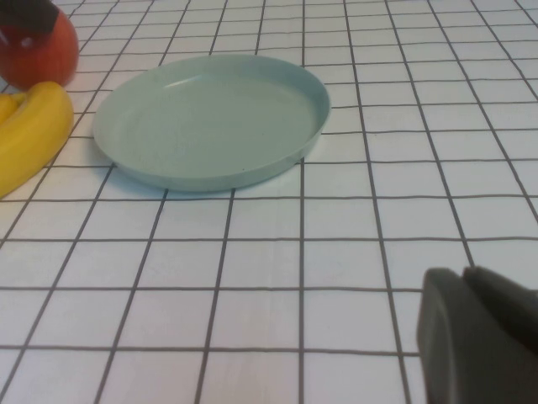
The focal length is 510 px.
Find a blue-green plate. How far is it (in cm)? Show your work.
Position in the image: (211, 118)
Endpoints: (92, 132), (329, 114)
Span in pixels = √((329 - 92)² + (132 - 114)²) = 238 px
Real span ≈ 18.2 cm
Depth = focal length · real span / span in pixels = 510 · 18.2 / 238 = 39.0 cm
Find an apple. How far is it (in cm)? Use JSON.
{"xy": [38, 50], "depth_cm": 42.3}
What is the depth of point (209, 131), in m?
0.41
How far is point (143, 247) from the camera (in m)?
0.32
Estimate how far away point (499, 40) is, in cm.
51.2
